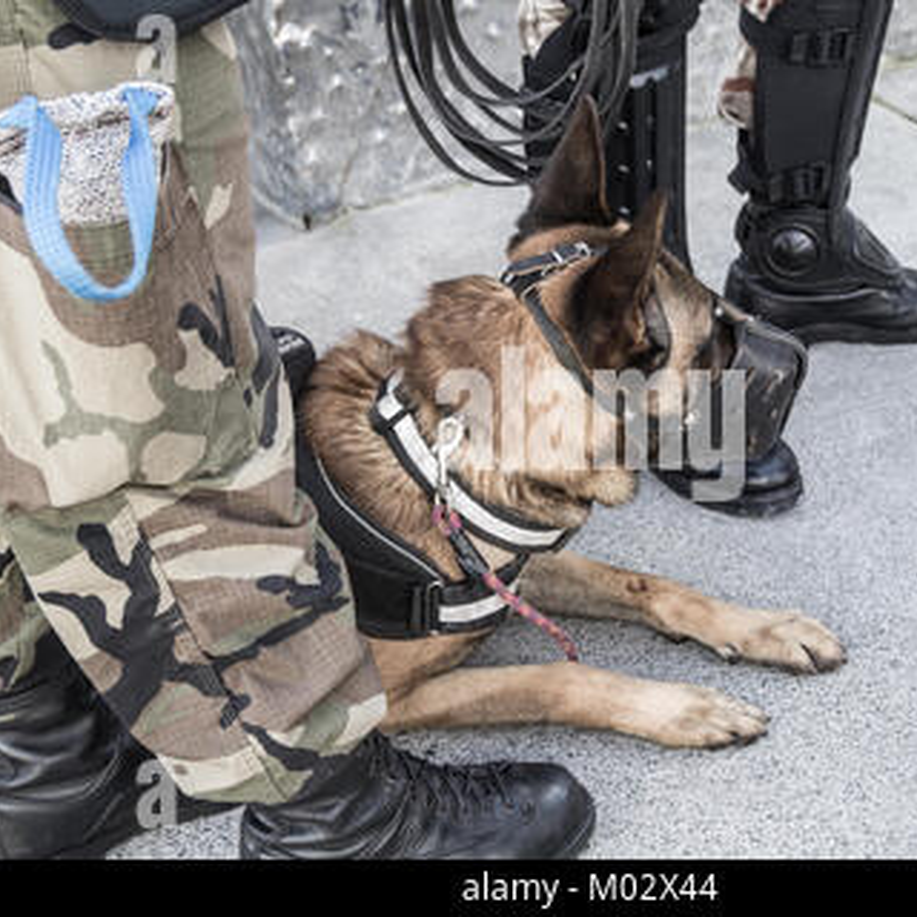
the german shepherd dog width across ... 0.35 m
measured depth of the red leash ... 1.60 m
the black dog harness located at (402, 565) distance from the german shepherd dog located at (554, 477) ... 0.15 m
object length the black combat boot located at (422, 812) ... 0.30 m
